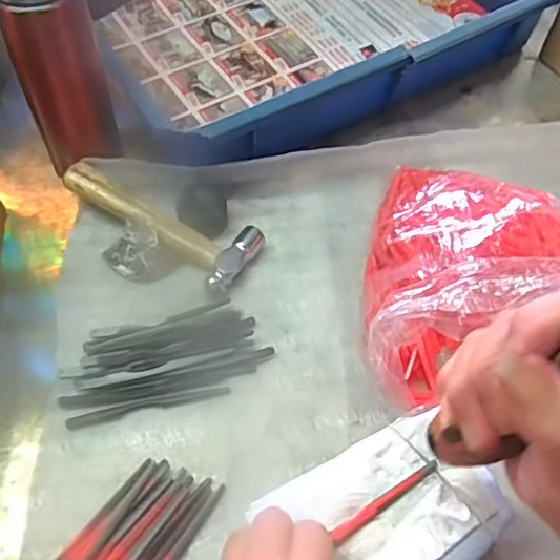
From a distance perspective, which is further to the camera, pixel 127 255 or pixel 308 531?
pixel 127 255

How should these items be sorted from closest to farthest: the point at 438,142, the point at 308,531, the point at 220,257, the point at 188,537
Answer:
the point at 308,531 < the point at 188,537 < the point at 220,257 < the point at 438,142

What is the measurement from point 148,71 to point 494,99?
0.34 metres

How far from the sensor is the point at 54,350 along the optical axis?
0.43 m

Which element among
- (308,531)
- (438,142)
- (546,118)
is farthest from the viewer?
(546,118)

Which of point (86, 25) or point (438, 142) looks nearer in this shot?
point (86, 25)

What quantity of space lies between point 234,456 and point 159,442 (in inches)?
1.92

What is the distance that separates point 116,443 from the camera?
0.40 metres

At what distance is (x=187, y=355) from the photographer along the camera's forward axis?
1.398 feet

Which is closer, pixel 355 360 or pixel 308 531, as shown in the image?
pixel 308 531

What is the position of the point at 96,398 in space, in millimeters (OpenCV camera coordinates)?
(-118, 76, 409)

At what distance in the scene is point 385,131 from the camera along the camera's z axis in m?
0.57

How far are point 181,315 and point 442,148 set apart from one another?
0.27 m

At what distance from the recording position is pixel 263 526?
30.1cm

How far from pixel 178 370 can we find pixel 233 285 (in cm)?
7.4

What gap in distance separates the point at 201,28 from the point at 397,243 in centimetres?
33.7

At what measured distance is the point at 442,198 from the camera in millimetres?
441

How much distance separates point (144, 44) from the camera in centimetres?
60.7

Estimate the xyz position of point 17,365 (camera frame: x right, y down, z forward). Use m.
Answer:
(-0.176, 0.057, 0.426)

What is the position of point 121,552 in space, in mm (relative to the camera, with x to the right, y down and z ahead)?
(-89, 152, 359)

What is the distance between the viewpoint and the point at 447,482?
354 millimetres

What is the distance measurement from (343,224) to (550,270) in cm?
18.7

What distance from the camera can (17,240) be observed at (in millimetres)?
487
